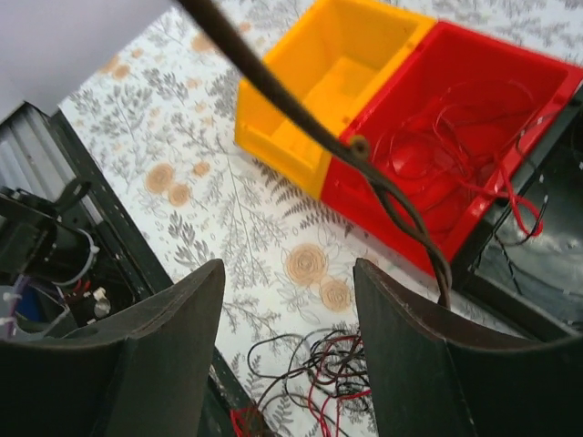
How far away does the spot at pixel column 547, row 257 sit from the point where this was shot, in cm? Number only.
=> 27.9
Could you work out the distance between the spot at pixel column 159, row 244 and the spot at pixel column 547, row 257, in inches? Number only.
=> 14.4
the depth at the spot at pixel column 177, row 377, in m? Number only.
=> 0.088
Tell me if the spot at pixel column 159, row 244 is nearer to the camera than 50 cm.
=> yes
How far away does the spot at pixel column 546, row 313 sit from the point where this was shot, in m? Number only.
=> 0.232
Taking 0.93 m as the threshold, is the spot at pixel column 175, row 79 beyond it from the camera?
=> no
